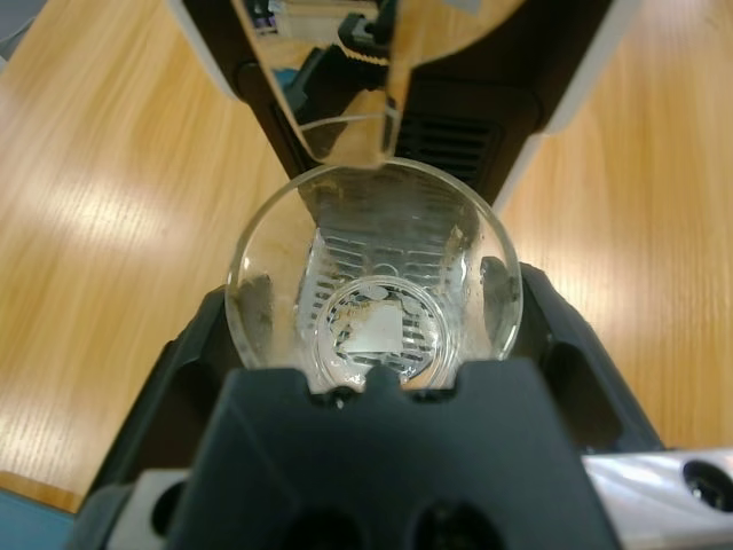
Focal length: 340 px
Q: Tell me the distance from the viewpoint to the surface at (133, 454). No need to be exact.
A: about 6 centimeters
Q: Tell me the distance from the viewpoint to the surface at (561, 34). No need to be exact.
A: about 7 centimeters
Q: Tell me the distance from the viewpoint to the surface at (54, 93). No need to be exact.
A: about 26 centimeters
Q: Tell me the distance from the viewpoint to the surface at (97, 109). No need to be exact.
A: about 26 centimeters
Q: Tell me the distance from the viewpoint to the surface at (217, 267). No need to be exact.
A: about 21 centimeters
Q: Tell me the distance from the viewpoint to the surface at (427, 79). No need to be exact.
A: about 8 centimeters
